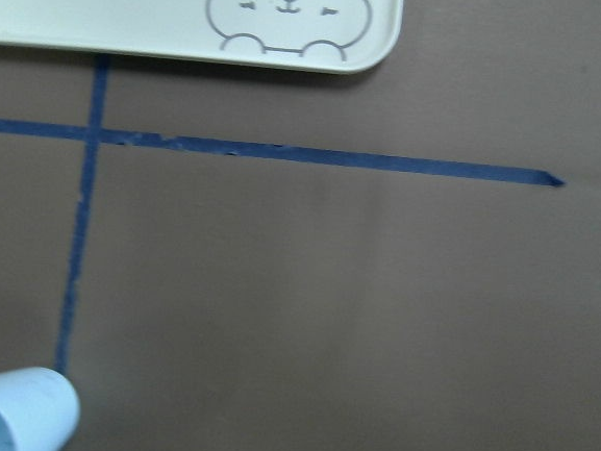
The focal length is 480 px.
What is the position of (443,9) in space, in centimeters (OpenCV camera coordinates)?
(9.7, -14.7, 32.8)

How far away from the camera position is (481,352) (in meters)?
0.321

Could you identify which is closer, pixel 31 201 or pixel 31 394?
pixel 31 394

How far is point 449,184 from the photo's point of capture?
1.065 feet

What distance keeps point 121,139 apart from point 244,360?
6.87 inches

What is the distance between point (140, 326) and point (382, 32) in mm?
259

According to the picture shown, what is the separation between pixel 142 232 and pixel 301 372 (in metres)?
0.144

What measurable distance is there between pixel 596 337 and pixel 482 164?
13.6 centimetres

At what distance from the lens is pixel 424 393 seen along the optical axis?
1.053 ft

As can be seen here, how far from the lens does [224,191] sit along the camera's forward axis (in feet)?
1.079

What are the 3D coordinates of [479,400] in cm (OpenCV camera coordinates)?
(11.8, 11.5, 32.0)

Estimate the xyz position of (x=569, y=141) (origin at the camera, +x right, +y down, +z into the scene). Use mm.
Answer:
(179, -56, 323)

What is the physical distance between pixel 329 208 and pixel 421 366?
12.1cm

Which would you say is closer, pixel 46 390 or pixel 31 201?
pixel 46 390

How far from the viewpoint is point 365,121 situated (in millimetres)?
327

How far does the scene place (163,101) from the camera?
0.332 meters

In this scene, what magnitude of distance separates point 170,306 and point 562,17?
33.0cm

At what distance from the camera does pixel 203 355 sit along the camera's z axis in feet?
1.070

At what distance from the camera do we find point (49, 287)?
0.331 metres

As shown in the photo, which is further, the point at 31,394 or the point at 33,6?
the point at 33,6

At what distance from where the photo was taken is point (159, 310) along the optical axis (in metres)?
0.328
